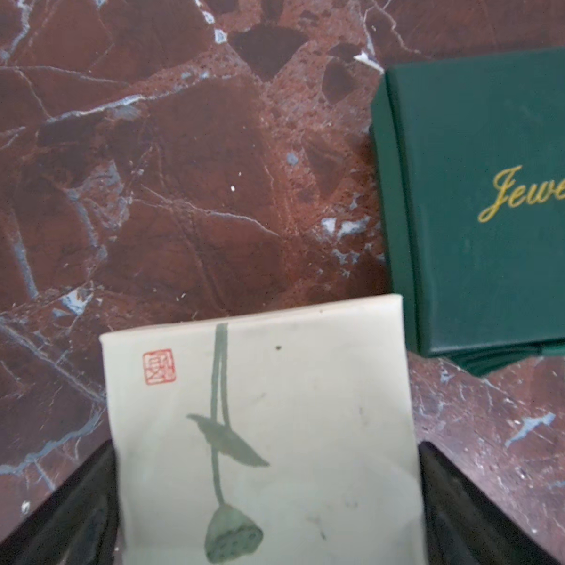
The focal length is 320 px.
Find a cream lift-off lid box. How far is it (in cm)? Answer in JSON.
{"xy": [260, 416], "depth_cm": 8.8}
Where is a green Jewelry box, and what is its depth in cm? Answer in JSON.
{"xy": [539, 236], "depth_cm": 9.3}
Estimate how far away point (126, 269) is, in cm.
13.1
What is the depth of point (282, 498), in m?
0.086
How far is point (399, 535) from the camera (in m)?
0.085
